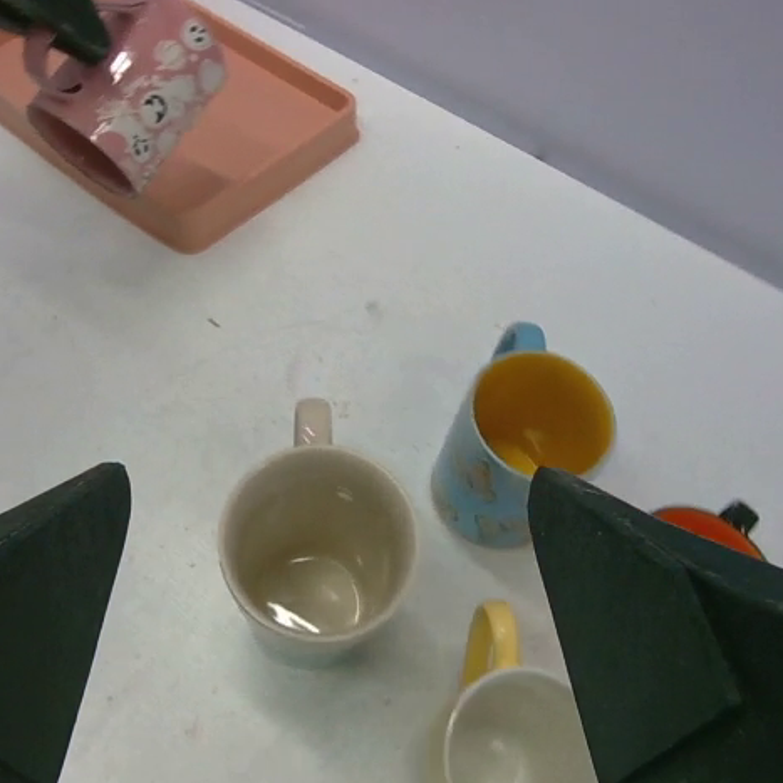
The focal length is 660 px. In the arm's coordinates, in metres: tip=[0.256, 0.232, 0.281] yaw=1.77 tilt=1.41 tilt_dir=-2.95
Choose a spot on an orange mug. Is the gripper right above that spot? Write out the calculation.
Orange mug: pixel (726, 527)
Going straight down, the gripper lands at: (316, 676)
Offset right in the image ≈ 0.230 m
Offset up in the image ≈ 0.069 m
Image right, in the arm's axes = (cos(yaw), sin(yaw)) = (cos(1.77), sin(1.77)) = (-0.198, 0.980)
Image up, in the arm's axes = (-sin(yaw), cos(yaw)) = (-0.980, -0.198)
Move = offset right × image right + offset up × image up = 0.230 × (-0.198, 0.980) + 0.069 × (-0.980, -0.198) = (-0.113, 0.212) m
Goal = tip + move = (0.256, 0.232) + (-0.113, 0.212) = (0.143, 0.444) m
Length of the move = √((-0.113)² + 0.212²) = 0.240 m
Lined up (within 0.02 m)? 0.240 ≥ 0.02, so no
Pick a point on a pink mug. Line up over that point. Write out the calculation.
Pink mug: pixel (116, 114)
Going straight down, the gripper lands at: (316, 676)
Offset right in the image ≈ -0.133 m
Offset up in the image ≈ 0.304 m
Image right, in the arm's axes = (cos(yaw), sin(yaw)) = (cos(1.77), sin(1.77)) = (-0.198, 0.980)
Image up, in the arm's axes = (-sin(yaw), cos(yaw)) = (-0.980, -0.198)
Move = offset right × image right + offset up × image up = -0.133 × (-0.198, 0.980) + 0.304 × (-0.980, -0.198) = (-0.272, -0.191) m
Goal = tip + move = (0.256, 0.232) + (-0.272, -0.191) = (-0.016, 0.041) m
Length of the move = √((-0.272)² + (-0.191)²) = 0.332 m
Already lined up (within 0.02 m)? 0.332 ≥ 0.02, so no
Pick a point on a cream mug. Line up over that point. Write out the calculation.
Cream mug: pixel (515, 745)
Going straight down, the gripper lands at: (316, 676)
Offset right in the image ≈ 0.116 m
Offset up in the image ≈ -0.036 m
Image right, in the arm's axes = (cos(yaw), sin(yaw)) = (cos(1.77), sin(1.77)) = (-0.198, 0.980)
Image up, in the arm's axes = (-sin(yaw), cos(yaw)) = (-0.980, -0.198)
Move = offset right × image right + offset up × image up = 0.116 × (-0.198, 0.980) + (-0.036) × (-0.980, -0.198) = (0.012, 0.121) m
Goal = tip + move = (0.256, 0.232) + (0.012, 0.121) = (0.268, 0.353) m
Length of the move = √(0.012² + 0.121²) = 0.122 m
Already lined up (within 0.02 m)? 0.122 ≥ 0.02, so no
